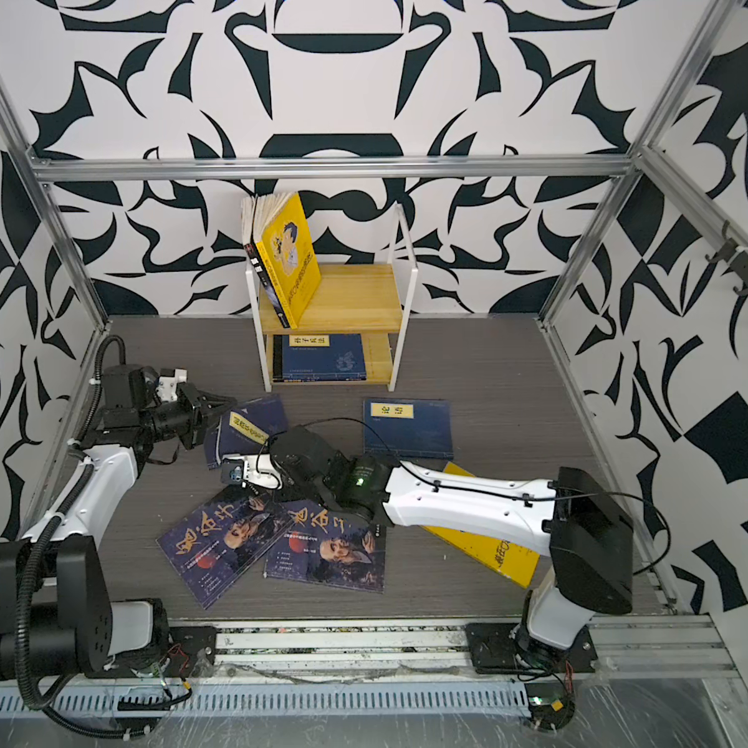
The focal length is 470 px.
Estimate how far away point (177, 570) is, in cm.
82.1
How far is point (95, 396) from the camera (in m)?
0.68
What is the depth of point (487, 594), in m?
0.82
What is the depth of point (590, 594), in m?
0.46
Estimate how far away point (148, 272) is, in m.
1.18
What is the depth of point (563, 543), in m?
0.43
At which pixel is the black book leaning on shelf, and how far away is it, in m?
(252, 249), 0.784 m
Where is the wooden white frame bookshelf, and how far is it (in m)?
(353, 327), 0.942 m
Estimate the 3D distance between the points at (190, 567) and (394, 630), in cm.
36.2
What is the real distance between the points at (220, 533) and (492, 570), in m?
0.49
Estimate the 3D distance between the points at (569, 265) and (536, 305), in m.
0.14
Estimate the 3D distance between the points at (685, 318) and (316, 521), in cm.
75.9
